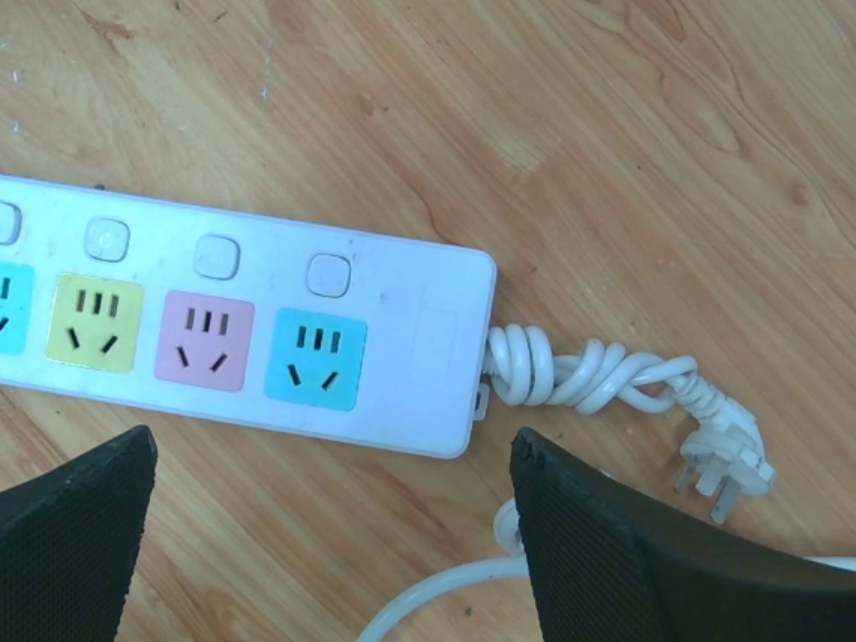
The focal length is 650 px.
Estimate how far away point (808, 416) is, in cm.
26.5
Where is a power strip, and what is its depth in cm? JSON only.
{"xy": [272, 323], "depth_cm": 23.7}
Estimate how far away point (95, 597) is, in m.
0.116
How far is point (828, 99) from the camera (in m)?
0.264
